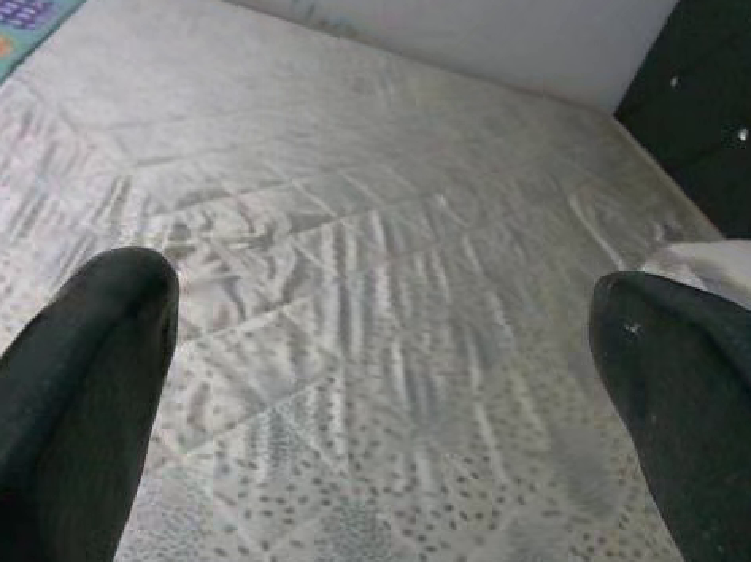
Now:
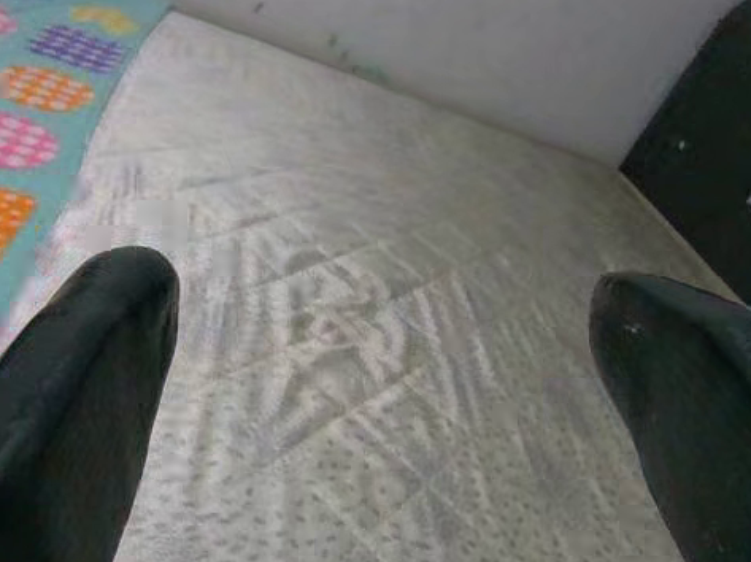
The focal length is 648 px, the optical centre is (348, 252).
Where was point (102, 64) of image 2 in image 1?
[32, 21]
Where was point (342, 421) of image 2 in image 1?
[194, 344]
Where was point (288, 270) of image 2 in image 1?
[179, 204]
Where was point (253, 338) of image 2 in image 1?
hidden
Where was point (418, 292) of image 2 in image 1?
[329, 229]
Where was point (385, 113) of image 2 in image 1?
[344, 64]
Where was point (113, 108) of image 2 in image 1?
[32, 60]
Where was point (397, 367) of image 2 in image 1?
[277, 296]
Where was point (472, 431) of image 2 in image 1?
[346, 358]
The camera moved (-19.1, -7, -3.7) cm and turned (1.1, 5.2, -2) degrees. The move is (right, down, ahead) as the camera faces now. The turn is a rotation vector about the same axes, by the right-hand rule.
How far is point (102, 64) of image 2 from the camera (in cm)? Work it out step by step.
Same point in image 1: (32, 21)
Lens distortion: small
With the camera's turn undone = (32, 21) rotated by (-1.1, -5.2, 2) degrees = (-33, 11)
Disparity in x = -33 - 102 = -135 px
Pixels from centre = -33 - 348 = -381 px
Depth = (focal length * move right - pixels from centre * move ahead) / disparity = (648 * (-19.1) - (-381) * (-3.7)) / (-135) = (-12376.8 - 1409.7) / (-135) = -13786.5 / (-135) = 102.1 cm
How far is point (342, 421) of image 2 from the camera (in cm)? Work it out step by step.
Same point in image 1: (194, 344)
Lens distortion: small
With the camera's turn undone = (194, 344) rotated by (-1.1, -5.2, 2) degrees = (126, 353)
Disparity in x = 126 - 342 = -216 px
Pixels from centre = 126 - 348 = -222 px
Depth = (focal length * move right - pixels from centre * move ahead) / disparity = (648 * (-19.1) - (-222) * (-3.7)) / (-216) = (-12376.8 - 821.4) / (-216) = -13198.2 / (-216) = 61.1 cm
